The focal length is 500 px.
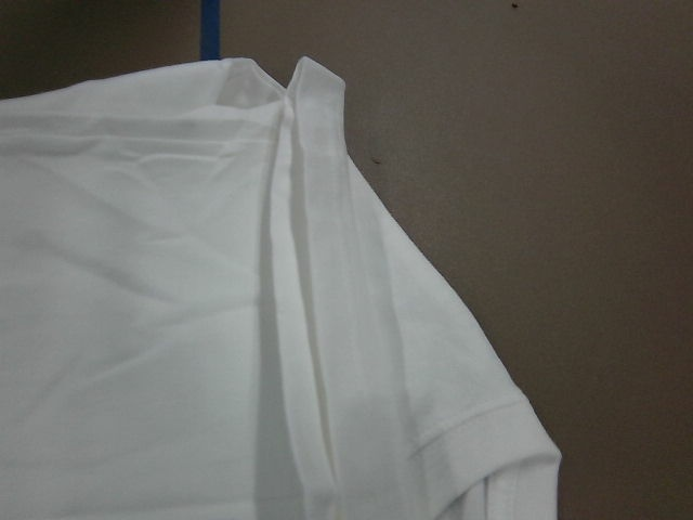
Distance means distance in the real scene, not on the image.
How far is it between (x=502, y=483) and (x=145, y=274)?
0.526 ft

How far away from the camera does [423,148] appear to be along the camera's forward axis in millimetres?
254

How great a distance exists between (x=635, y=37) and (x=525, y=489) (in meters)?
0.288

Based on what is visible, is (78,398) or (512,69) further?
(512,69)

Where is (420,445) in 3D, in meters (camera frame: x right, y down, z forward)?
(0.027, 0.070, 0.187)

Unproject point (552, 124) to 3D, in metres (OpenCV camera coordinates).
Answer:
(0.112, -0.074, 0.274)

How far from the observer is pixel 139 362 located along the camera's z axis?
187 millimetres

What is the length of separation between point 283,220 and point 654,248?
182 mm

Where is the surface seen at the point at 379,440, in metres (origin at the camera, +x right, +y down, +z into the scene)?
(0.012, 0.068, 0.186)

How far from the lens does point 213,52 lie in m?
0.263

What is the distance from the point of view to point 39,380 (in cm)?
18.0

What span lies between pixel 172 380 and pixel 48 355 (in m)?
0.046

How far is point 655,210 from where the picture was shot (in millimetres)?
257

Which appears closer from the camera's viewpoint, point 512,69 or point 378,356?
point 378,356

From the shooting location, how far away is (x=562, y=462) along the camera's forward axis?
194 mm

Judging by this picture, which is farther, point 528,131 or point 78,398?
point 528,131

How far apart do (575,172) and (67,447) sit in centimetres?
25.7

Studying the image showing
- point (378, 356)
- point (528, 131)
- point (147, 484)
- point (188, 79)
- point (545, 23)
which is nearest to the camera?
point (147, 484)

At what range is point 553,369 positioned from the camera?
0.210 m

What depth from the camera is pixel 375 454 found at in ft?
0.602

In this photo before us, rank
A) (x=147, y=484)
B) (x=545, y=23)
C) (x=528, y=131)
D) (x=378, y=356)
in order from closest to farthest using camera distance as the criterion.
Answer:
1. (x=147, y=484)
2. (x=378, y=356)
3. (x=528, y=131)
4. (x=545, y=23)

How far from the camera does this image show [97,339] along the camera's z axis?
0.189 metres

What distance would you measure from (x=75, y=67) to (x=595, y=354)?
0.278m
